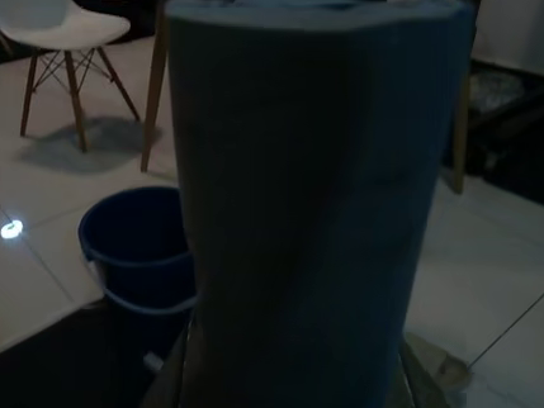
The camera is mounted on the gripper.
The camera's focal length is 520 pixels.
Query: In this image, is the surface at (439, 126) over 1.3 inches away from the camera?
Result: yep
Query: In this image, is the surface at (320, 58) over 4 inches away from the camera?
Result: nope
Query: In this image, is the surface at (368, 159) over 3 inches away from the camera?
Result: nope
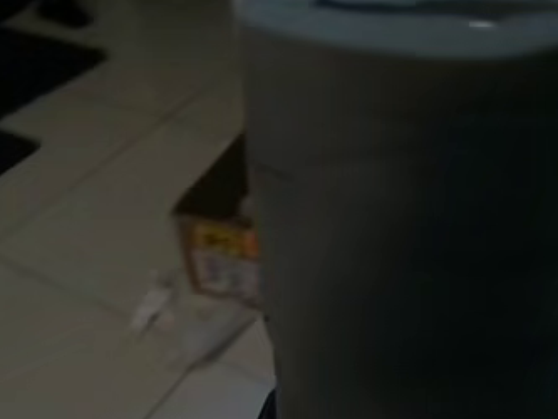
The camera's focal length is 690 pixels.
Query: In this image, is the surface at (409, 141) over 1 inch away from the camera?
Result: yep
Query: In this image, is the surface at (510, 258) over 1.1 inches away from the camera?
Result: yep
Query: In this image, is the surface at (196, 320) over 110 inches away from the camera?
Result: nope
